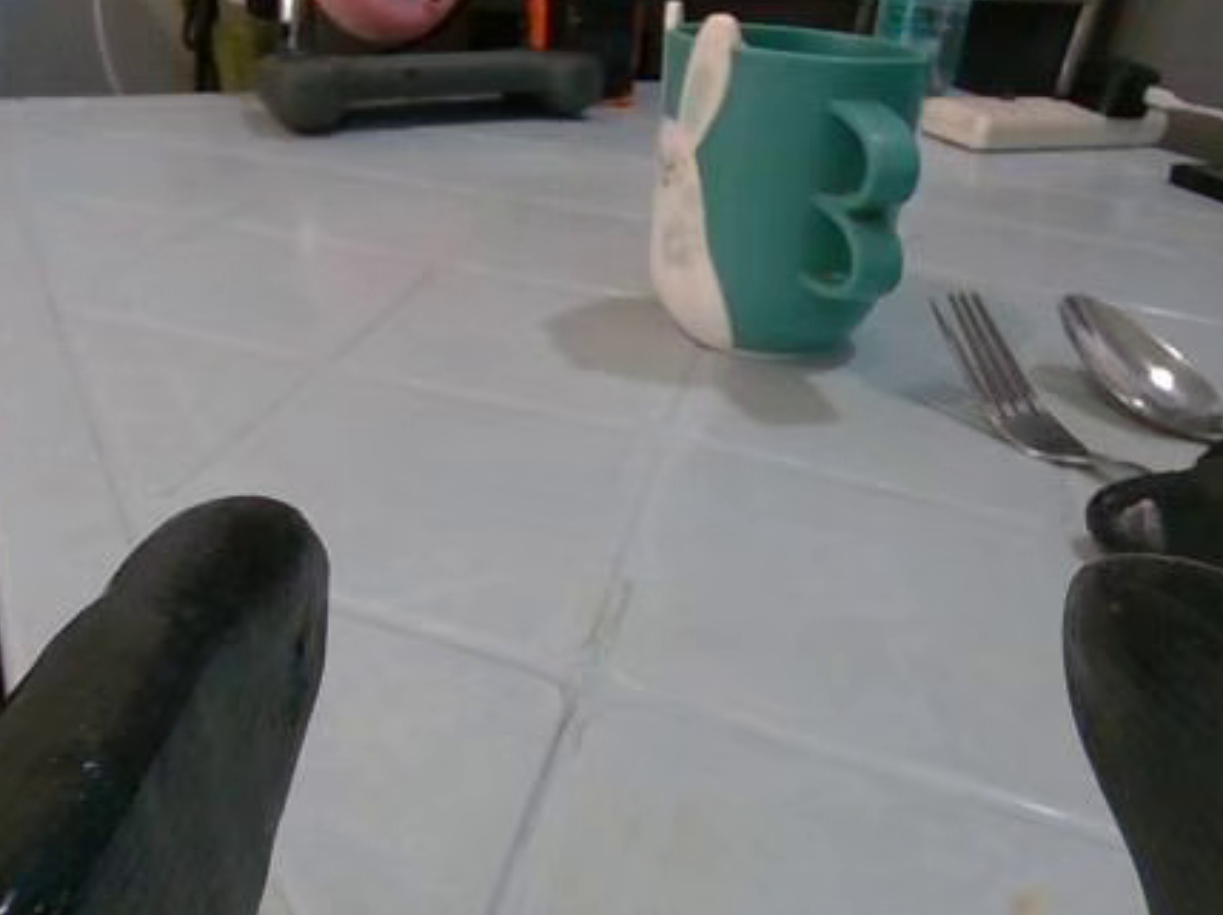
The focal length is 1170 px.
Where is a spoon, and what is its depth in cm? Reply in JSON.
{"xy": [1138, 371], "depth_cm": 35.0}
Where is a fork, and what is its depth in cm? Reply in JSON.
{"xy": [1013, 406], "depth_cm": 33.7}
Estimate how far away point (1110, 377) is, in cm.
35.7
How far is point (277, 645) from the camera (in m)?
0.09
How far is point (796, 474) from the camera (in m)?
0.31
